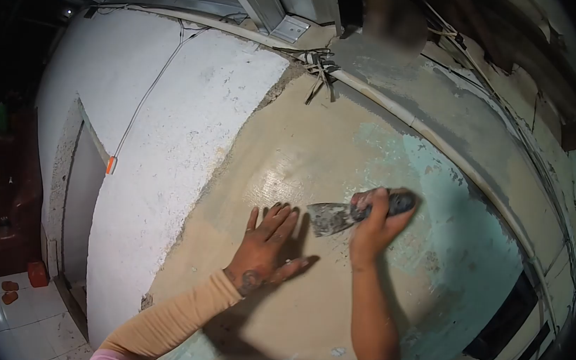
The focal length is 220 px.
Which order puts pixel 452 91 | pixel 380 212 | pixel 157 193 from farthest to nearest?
pixel 157 193
pixel 452 91
pixel 380 212

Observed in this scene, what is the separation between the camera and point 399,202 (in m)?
0.281

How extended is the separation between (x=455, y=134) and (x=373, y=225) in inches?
12.12

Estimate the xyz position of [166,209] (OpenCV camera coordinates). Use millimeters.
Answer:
(-306, 75, 483)

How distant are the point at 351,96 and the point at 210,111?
318 mm

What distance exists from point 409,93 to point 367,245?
1.067 ft

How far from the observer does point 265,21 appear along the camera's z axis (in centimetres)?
40.1

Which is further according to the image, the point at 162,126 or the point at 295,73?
the point at 162,126

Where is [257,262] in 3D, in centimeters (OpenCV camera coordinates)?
(-4.5, 12.3, 30.4)

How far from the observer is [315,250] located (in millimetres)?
407

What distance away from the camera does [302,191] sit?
41.6cm

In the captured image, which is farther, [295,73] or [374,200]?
[295,73]

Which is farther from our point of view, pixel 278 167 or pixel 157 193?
pixel 157 193

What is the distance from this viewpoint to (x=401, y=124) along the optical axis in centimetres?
38.2

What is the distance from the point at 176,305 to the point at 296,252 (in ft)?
0.820

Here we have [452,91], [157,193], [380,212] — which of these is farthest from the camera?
[157,193]

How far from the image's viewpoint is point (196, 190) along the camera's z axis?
0.463m

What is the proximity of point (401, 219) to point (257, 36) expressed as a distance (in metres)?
0.481

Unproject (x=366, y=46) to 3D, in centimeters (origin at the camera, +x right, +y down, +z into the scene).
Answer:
(18.2, -29.9, 39.7)

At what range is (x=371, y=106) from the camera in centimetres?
39.7

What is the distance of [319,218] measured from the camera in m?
0.396

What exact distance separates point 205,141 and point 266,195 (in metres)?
0.194

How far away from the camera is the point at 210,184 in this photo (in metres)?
0.455
